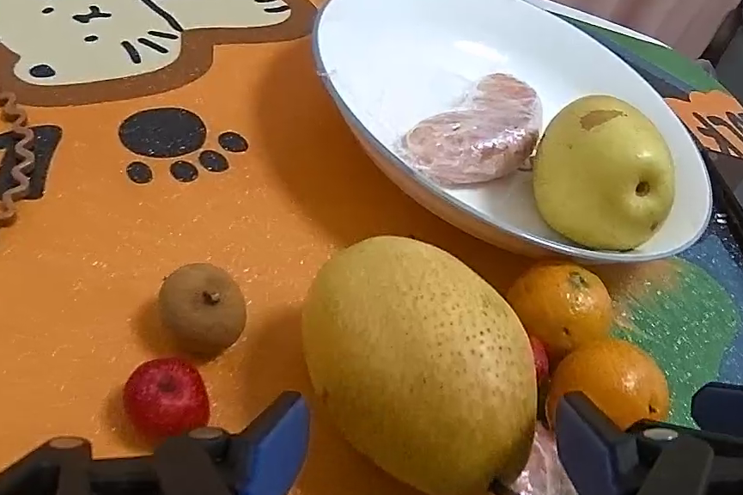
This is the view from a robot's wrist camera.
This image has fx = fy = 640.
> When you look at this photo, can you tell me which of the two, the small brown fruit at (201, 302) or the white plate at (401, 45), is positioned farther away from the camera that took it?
The white plate.
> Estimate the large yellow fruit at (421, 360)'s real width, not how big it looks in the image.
About 0.074 meters.
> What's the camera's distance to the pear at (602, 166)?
About 0.240 meters.
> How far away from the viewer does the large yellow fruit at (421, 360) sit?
About 0.157 meters.
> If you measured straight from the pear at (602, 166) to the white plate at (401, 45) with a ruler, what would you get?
About 0.136 meters.
